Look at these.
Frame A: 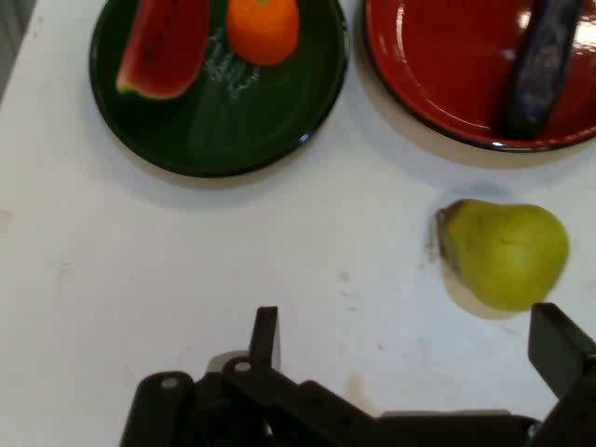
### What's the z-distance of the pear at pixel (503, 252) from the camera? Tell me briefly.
About 385 mm.

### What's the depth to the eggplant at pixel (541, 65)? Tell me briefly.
Depth: 441 mm.

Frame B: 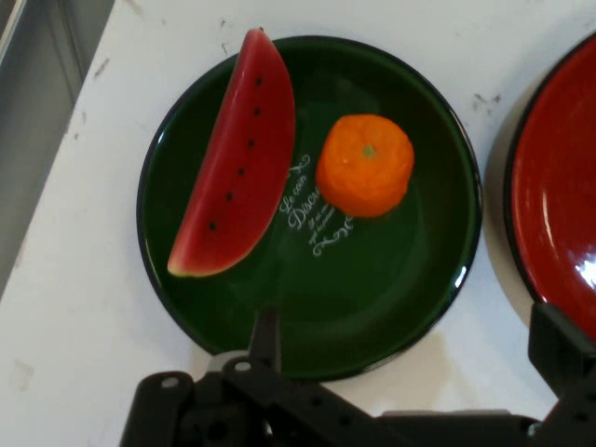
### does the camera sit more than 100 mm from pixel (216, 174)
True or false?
true

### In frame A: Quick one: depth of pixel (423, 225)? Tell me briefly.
Roughly 461 mm from the viewpoint.

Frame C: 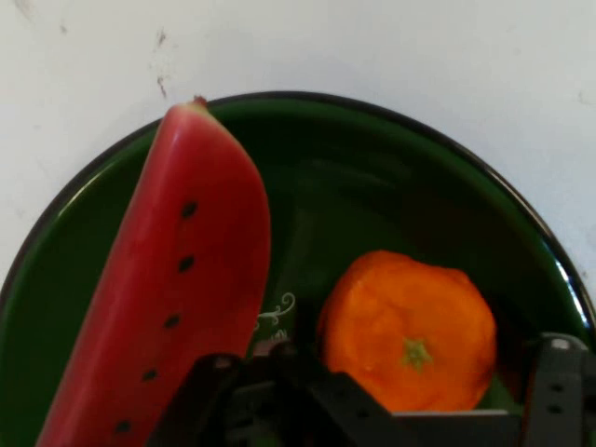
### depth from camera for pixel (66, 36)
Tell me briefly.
251 mm from the camera.

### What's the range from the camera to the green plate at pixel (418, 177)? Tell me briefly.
Close to 197 mm.

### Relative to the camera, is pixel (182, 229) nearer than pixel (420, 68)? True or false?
true

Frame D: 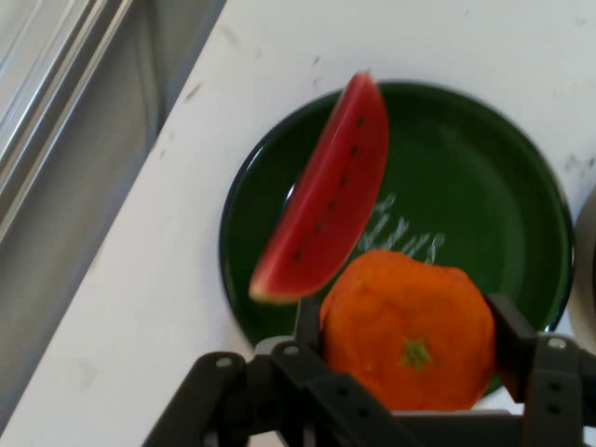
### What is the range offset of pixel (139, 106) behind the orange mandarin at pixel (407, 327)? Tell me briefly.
Roughly 601 mm farther from the camera.

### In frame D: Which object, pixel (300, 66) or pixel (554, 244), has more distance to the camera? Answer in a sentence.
My answer is pixel (300, 66).

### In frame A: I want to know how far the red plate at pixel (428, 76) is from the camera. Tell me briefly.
483 mm or so.

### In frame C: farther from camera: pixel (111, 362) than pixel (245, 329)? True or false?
false

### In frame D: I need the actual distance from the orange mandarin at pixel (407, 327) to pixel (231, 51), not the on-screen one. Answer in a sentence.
I get 346 mm.

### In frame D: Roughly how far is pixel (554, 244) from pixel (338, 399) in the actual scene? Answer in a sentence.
I get 279 mm.

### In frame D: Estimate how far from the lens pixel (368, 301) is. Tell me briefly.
159 mm, roughly.

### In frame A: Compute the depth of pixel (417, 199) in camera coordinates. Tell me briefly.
About 466 mm.

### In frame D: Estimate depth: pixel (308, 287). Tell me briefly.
353 mm from the camera.

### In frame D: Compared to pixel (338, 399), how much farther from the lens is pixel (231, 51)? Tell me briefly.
Around 342 mm, I think.

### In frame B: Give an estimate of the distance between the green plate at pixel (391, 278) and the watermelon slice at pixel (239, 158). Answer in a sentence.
It's about 126 mm.

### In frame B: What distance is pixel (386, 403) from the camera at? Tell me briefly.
Somewhere near 363 mm.

